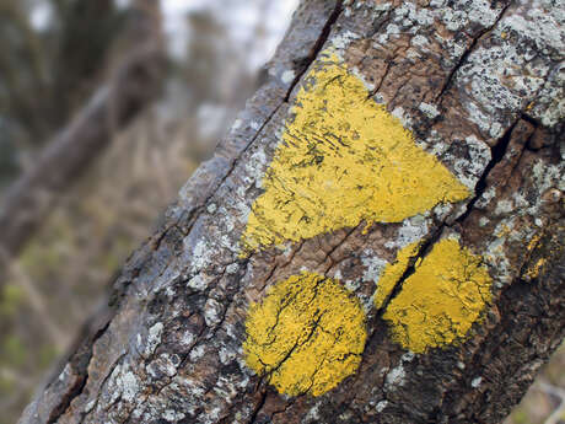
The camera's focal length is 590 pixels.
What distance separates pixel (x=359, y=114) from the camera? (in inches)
approximately 10.3 in
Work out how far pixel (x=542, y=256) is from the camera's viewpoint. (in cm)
approximately 25.1 cm
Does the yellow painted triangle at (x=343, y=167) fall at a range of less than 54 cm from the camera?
yes
